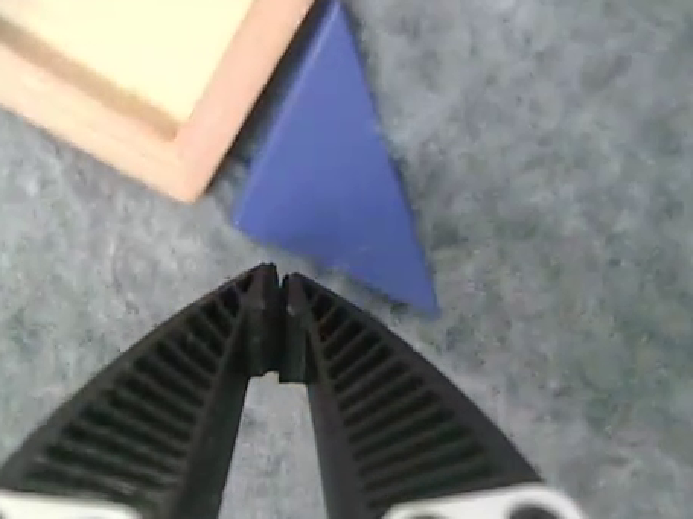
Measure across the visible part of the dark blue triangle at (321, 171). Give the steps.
Physical size ≈ 3.3 cm
Edge pixels: (235, 200), (388, 150)
Size in the image = sqrt((388 - 235)^2 + (200 - 150)^2) = 161 px
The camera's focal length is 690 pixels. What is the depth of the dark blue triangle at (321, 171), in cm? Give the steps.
Depth = focal length * physical size / size in the image = 690 * 3.3 / 161 = 14.1 cm
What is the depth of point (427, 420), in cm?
9.1
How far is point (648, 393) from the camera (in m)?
0.156
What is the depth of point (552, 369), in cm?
15.5
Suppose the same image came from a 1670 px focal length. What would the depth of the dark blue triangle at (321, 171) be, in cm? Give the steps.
Depth = focal length * physical size / size in the image = 1670 * 3.3 / 161 = 34.2 cm
